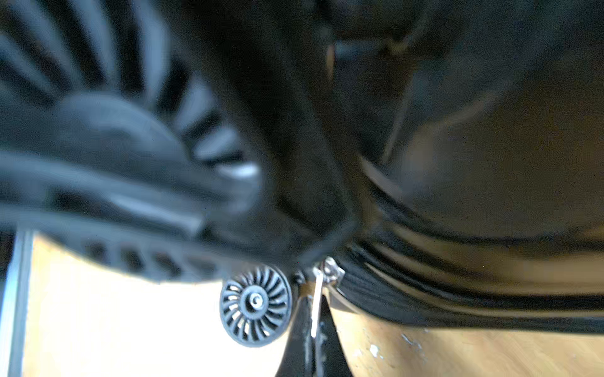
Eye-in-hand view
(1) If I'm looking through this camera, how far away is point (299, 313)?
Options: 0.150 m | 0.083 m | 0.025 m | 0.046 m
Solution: 0.083 m
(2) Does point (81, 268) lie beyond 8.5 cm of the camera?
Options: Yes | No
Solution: Yes
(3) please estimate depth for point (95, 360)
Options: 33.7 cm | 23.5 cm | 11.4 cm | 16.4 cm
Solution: 16.4 cm
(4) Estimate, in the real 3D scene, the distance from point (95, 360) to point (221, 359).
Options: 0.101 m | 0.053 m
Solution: 0.101 m
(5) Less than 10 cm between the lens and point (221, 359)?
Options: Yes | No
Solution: No
